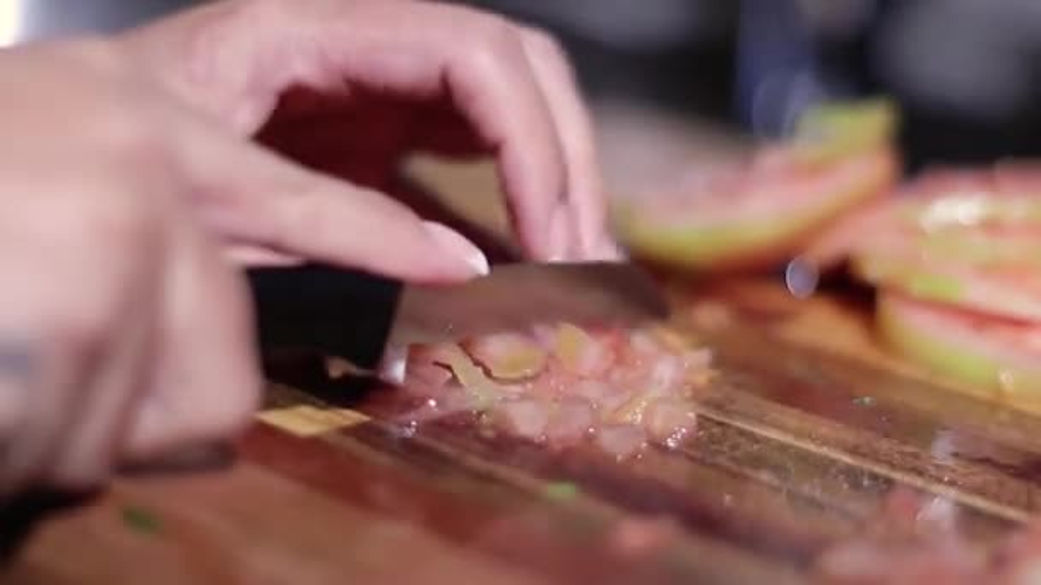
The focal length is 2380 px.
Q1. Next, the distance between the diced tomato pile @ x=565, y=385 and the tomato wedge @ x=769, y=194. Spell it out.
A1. Eighteen centimetres

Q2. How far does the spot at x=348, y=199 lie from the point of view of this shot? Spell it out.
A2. Fifty-six centimetres

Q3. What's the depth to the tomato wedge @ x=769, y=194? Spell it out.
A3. Eighty-one centimetres

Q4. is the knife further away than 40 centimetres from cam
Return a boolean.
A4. True

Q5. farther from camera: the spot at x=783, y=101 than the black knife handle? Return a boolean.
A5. True

